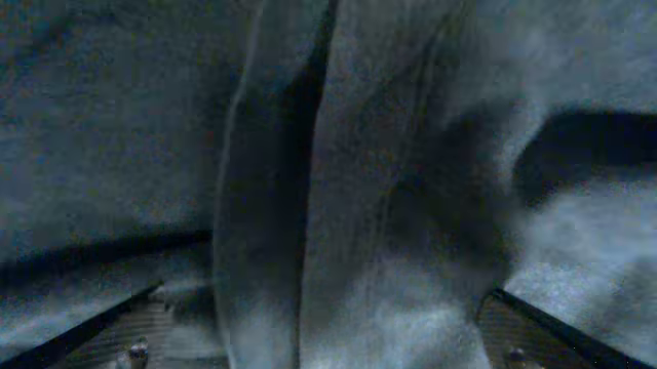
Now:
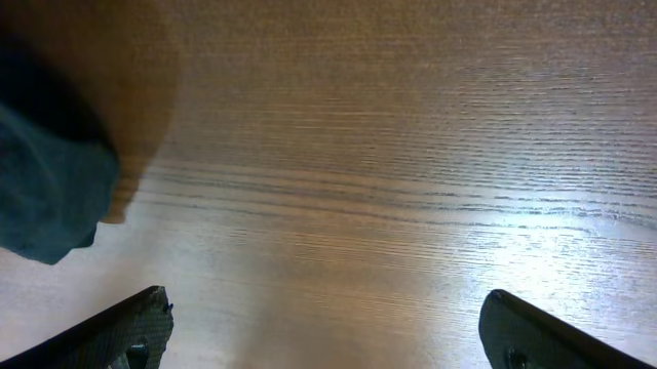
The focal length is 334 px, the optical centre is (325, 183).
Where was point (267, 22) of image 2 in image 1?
out of view
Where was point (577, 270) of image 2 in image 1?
out of view
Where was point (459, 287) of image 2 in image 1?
out of view
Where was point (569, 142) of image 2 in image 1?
out of view
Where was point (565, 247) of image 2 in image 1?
out of view
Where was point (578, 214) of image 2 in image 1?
out of view
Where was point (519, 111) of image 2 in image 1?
out of view
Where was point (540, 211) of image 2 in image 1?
out of view
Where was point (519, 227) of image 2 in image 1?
out of view
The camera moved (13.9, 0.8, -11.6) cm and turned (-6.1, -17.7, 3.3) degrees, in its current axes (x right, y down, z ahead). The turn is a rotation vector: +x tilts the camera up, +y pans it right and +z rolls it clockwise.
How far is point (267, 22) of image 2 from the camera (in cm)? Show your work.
In image 1: out of view, so can't triangulate
Estimated depth ≈ 17.5 cm
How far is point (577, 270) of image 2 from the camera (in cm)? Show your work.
In image 1: out of view, so can't triangulate
Estimated depth ≈ 20.3 cm
